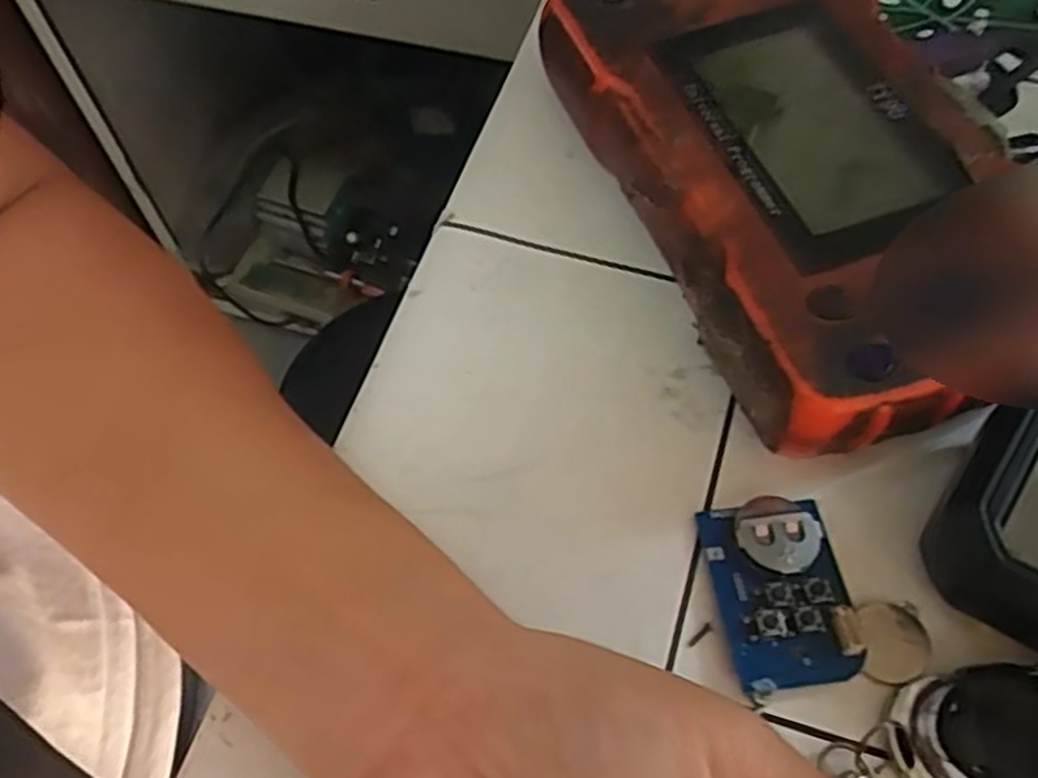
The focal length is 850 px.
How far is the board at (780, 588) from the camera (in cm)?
21.3
